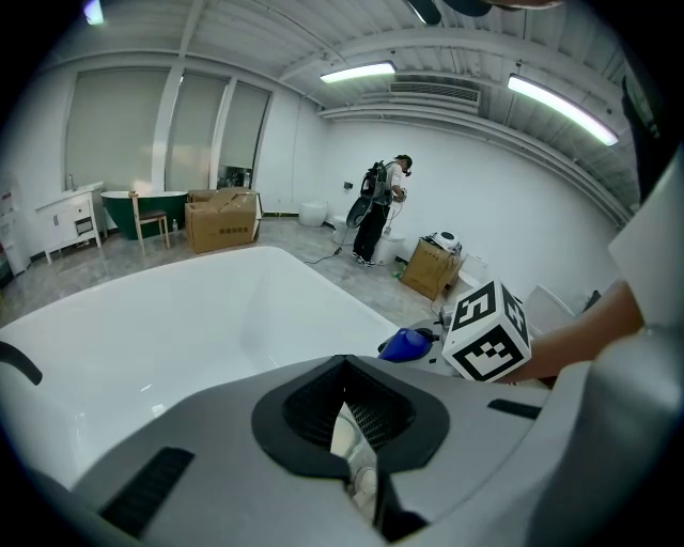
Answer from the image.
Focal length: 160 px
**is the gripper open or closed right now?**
partly open

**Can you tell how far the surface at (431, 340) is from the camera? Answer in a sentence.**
It's about 7.6 inches away.

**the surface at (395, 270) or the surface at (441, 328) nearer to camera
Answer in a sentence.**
The surface at (441, 328) is closest.

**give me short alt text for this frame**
Wrist-cam view over a white tub in a showroom-like room

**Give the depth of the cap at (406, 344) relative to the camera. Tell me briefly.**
7.5 inches, roughly.

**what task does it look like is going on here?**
unclear, maybe cleaning a bathtub

